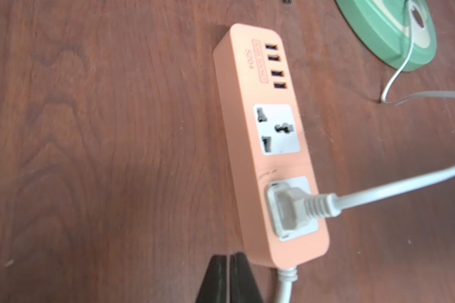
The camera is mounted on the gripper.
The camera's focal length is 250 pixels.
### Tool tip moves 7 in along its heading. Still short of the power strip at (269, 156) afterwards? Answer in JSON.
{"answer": false}

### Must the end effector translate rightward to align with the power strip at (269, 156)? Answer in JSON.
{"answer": true}

